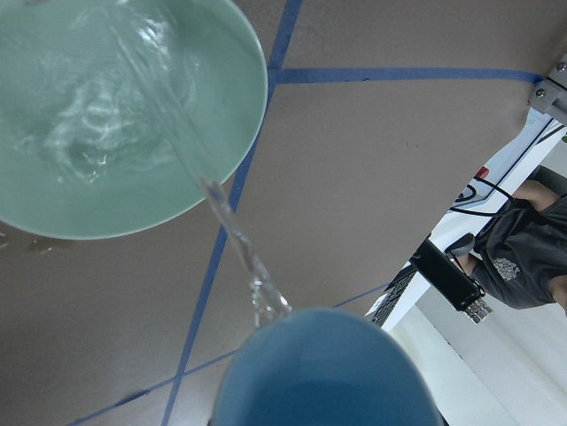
From the lens, pixel 260,119 is about 0.190 m away.
Measured from the camera, pixel 463,107 is 0.393 m away.
The direct distance between pixel 59,138 and pixel 463,107 works out to 0.352 m.
Between pixel 260,119 and pixel 187,92, the distance is 0.041 m.
Measured in 3D, the distance from pixel 166,83 to pixel 229,98 is 0.030 m.
Of pixel 465,43 and pixel 229,98, the camera is farther from pixel 465,43.
From the lens, pixel 166,83 is about 0.192 m away.
